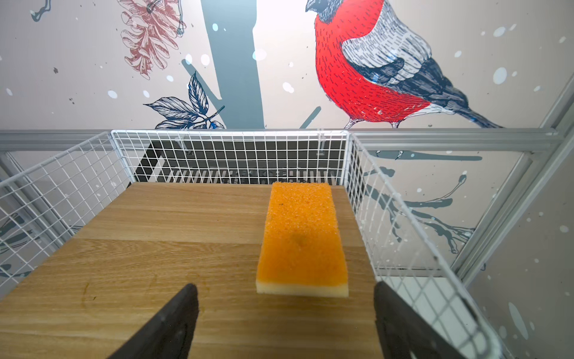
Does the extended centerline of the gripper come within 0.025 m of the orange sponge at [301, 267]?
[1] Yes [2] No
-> [2] No
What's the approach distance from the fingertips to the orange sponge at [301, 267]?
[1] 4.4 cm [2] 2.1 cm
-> [1] 4.4 cm
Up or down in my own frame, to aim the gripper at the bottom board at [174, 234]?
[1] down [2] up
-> [1] down
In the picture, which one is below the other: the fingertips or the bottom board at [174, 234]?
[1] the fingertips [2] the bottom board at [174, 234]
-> [1] the fingertips
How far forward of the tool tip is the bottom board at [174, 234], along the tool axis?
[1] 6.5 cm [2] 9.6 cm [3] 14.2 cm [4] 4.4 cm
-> [2] 9.6 cm
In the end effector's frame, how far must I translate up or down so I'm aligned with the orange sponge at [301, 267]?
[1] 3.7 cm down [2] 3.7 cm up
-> [1] 3.7 cm down
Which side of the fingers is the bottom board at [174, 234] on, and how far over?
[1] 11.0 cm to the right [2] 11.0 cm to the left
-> [2] 11.0 cm to the left
